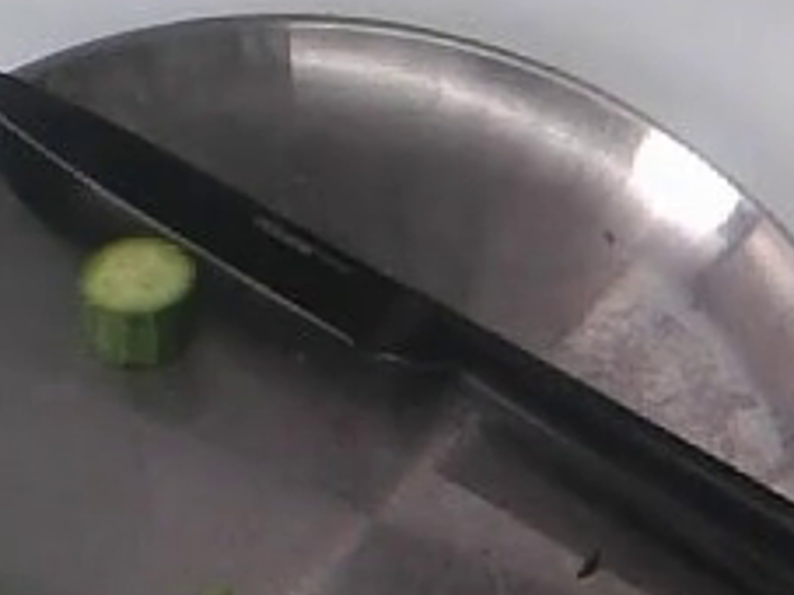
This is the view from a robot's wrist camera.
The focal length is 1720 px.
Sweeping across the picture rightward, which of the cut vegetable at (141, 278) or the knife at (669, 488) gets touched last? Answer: the knife
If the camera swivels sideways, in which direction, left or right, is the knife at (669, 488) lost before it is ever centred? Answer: left
